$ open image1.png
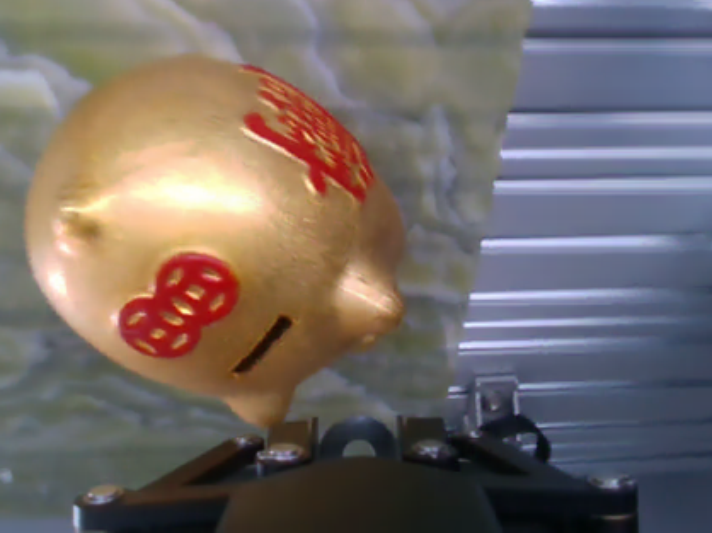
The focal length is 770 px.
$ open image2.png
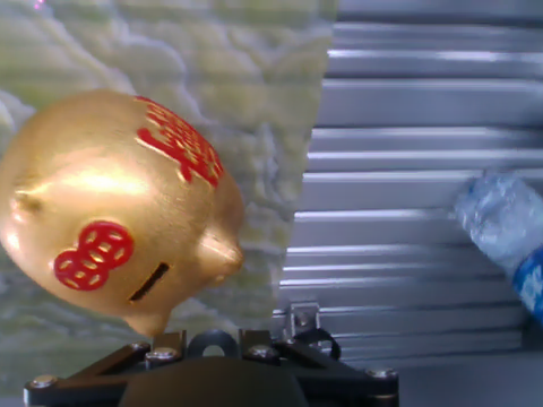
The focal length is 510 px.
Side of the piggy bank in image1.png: left.
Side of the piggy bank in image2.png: left.
